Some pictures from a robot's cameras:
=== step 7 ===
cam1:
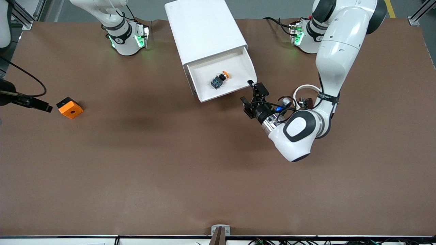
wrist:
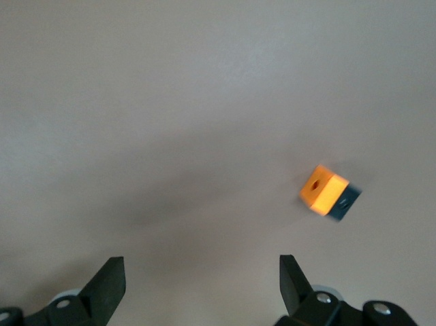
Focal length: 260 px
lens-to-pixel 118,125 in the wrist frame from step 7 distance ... 20.3 in
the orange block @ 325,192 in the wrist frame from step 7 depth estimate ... 18.8 in
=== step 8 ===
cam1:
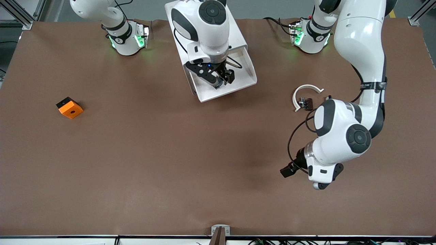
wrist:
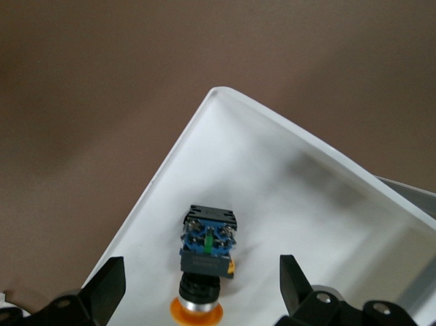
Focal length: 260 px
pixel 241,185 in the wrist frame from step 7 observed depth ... 21.7 in
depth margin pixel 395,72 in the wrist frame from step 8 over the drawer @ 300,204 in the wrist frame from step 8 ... 7.8 in
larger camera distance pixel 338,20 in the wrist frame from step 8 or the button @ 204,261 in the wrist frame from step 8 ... pixel 338,20 in the wrist frame from step 8
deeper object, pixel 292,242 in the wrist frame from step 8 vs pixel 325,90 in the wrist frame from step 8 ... pixel 325,90 in the wrist frame from step 8
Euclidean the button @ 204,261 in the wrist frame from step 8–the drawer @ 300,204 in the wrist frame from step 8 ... 3.2 in
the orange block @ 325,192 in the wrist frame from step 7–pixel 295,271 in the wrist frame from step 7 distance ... 15.2 in
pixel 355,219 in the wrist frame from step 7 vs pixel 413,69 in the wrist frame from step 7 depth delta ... 3.0 in
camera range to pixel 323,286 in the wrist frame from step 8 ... 8.3 in
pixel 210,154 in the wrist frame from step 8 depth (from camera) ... 7.4 in
